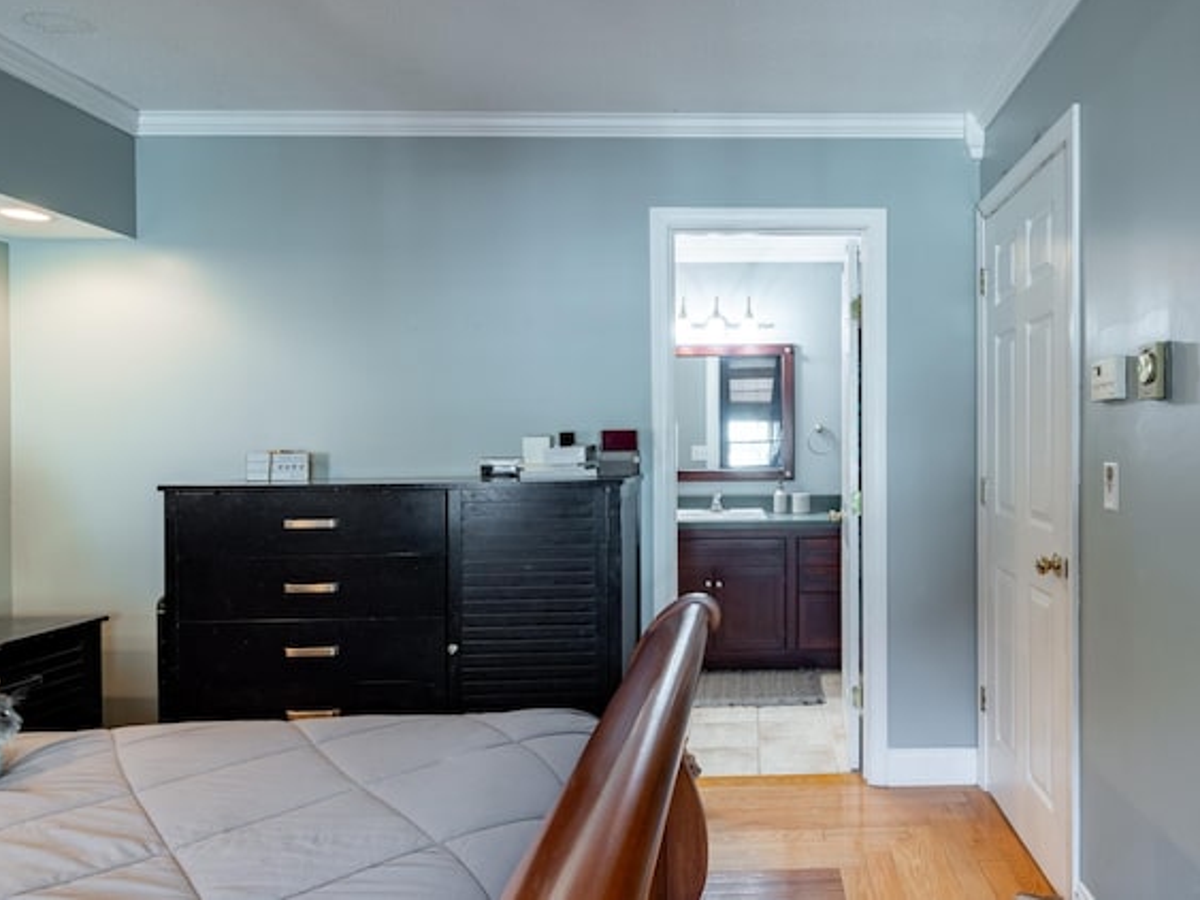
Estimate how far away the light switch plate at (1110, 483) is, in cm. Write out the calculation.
Edge pixels: (1111, 461), (1111, 511)
Real size ≈ 12.2 cm
Size in the image = 511 − 461 = 50 px
Focal length ≈ 720 px
Distance = focal length × real size ÷ size in the image = 720 × 12.2 ÷ 50 = 175.7 cm
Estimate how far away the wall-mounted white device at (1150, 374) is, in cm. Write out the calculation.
Edge pixels: (1154, 342), (1154, 401)
Real size ≈ 12.5 cm
Size in the image = 401 − 342 = 59 px
Distance = focal length × real size ÷ size in the image = 720 × 12.5 ÷ 59 = 152.5 cm
